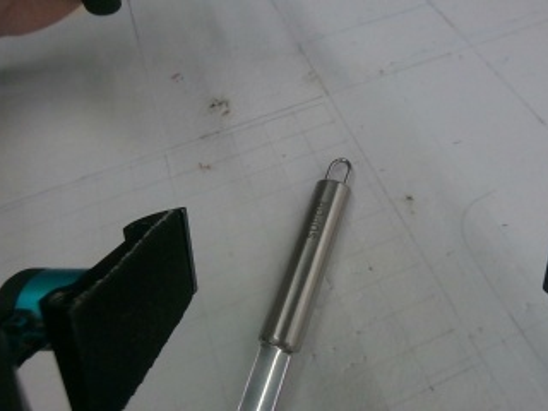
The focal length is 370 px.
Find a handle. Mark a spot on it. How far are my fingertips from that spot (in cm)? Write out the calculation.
Where the fingertips would meet: pixel (357, 233), depth ~ 11.2 cm
Handle: pixel (309, 261), depth ~ 20.0 cm
Forward = object depth - fingertip depth = 20.0 - 11.2 = 8.8 cm
Right of the fingertips ~ -1.9 cm
Down from the fingertips ~ 2.1 cm
Distance = sqrt(forward**2 + right**2 + down**2) = sqrt(8.8**2 + (-1.9)**2 + 2.1**2) = 9.2 cm
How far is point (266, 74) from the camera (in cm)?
29.5
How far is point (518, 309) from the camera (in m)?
0.197
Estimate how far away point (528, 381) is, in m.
0.180
